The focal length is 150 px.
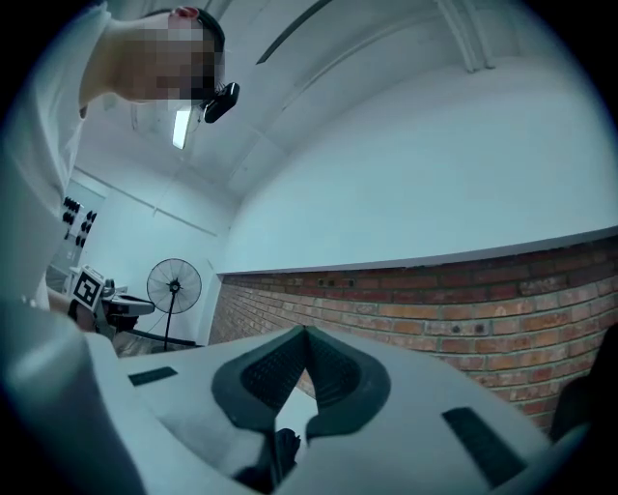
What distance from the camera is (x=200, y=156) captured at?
72.82 inches

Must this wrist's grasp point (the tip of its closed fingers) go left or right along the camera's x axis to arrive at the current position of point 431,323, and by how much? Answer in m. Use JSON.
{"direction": "right", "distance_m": 0.436}

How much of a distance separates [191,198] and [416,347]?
10.888 feet

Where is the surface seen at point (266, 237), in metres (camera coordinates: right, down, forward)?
(-0.377, -0.121, 1.237)

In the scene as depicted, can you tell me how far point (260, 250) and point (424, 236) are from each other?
1.142 meters

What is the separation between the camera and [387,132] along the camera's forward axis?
26.60 inches

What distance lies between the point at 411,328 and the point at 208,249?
2.884 meters

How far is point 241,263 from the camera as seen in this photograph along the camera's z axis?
1.449 m

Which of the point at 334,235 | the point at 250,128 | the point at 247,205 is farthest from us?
the point at 247,205

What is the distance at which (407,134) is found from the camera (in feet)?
1.871

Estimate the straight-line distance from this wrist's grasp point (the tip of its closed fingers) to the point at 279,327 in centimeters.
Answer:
96.2

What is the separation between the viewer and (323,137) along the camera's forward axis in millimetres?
1249

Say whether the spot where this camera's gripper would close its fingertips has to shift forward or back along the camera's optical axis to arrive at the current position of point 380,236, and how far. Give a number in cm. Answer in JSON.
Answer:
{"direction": "forward", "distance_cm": 42.0}

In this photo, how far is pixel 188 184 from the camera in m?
2.106

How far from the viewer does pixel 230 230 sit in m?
2.538

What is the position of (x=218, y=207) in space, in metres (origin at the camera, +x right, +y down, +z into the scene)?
(-1.745, -0.846, 2.494)

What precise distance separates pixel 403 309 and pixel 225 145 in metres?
2.676

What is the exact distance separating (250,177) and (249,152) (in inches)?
20.03

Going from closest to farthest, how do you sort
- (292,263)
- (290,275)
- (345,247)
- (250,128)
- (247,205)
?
(345,247) < (292,263) < (290,275) < (250,128) < (247,205)

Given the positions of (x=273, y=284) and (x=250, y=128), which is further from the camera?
(x=250, y=128)

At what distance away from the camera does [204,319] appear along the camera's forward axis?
205.2 centimetres

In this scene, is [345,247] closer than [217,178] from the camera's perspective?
Yes

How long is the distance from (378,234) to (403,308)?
307 mm

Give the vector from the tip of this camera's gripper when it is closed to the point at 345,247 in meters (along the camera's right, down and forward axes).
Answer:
(0.162, -0.072, 0.520)

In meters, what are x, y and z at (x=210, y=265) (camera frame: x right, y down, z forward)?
(-1.742, 0.247, 2.303)

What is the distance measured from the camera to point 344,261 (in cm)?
60.4

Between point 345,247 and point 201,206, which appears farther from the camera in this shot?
point 201,206
